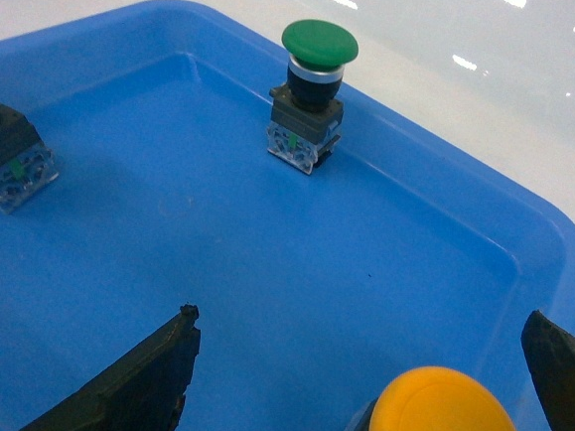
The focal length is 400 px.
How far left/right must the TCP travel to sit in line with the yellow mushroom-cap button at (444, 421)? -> Right by 0.7 in.
